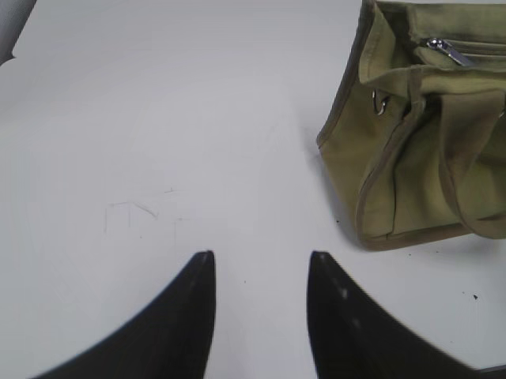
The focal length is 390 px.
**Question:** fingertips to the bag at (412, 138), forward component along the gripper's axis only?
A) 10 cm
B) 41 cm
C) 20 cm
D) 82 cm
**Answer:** C)

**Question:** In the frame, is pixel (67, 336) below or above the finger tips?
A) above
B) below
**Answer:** B)

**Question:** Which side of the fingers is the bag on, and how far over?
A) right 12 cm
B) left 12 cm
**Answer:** A)

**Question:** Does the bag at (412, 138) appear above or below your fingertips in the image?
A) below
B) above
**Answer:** B)

